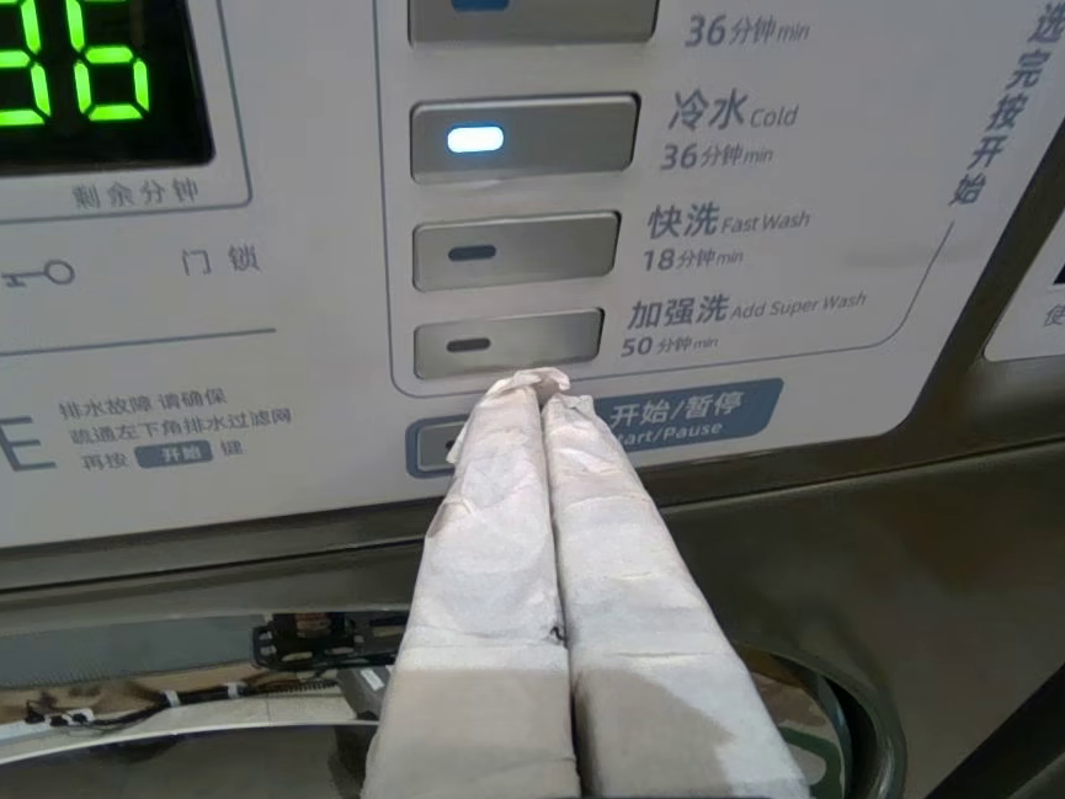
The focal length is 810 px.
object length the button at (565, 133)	2.5 centimetres
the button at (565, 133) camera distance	9.0 centimetres
